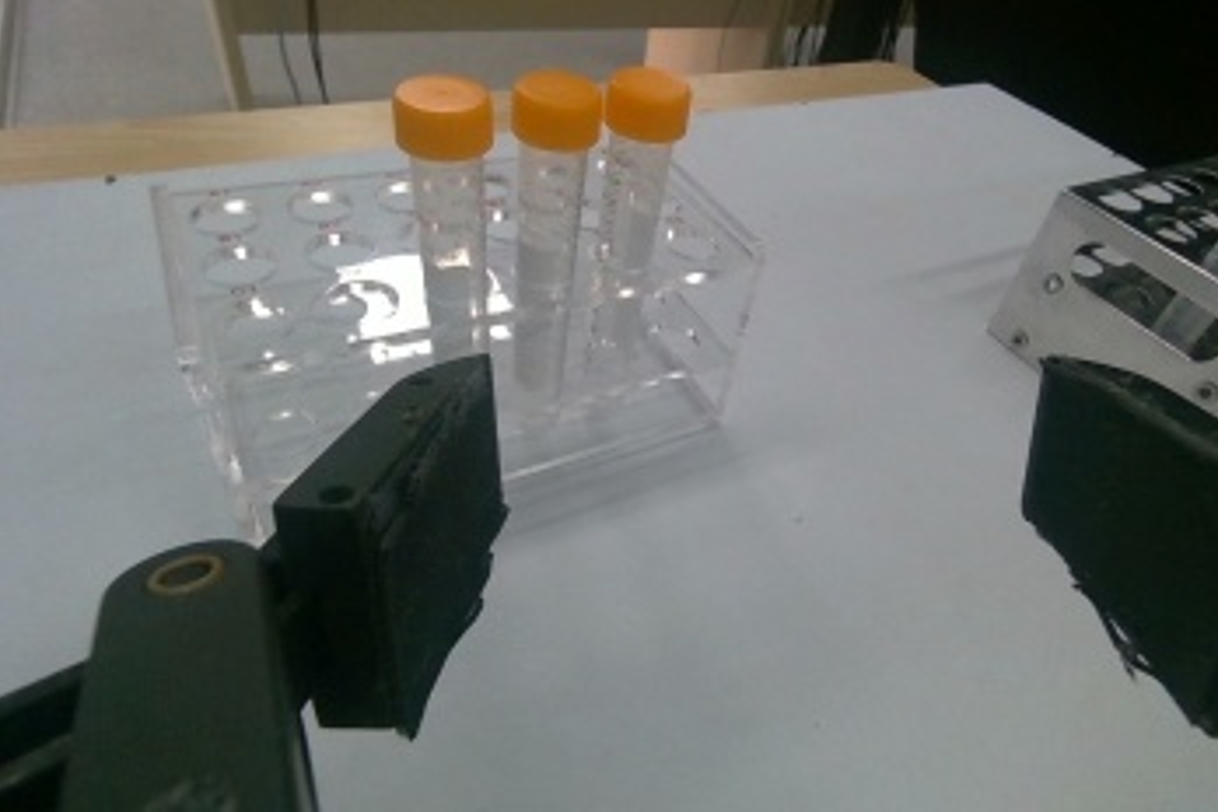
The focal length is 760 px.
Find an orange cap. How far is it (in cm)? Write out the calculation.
Location: (554, 96)
Opposite edges: (512, 110), (600, 110)
Size in the image = 600 - 512 = 88 px
True size ≈ 2.0 cm
Distance = focal length × true size / size in the image = 760 × 2.0 / 88 = 17.3 cm
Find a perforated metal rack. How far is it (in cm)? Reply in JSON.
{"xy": [1132, 225], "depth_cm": 28.5}
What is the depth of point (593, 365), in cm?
23.5
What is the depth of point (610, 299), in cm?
21.5
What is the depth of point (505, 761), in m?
0.180
